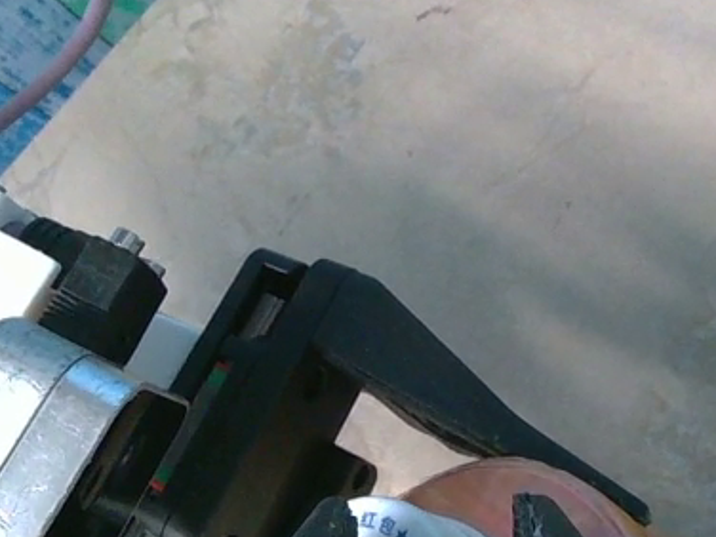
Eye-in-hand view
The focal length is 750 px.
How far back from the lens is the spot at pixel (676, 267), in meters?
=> 0.286 m or so.
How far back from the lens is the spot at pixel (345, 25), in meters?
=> 0.460 m or so.
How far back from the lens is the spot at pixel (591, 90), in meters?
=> 0.344 m or so.
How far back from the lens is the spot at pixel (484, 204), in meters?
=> 0.348 m or so.
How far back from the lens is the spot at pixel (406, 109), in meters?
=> 0.402 m or so.
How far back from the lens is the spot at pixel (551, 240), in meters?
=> 0.321 m or so.
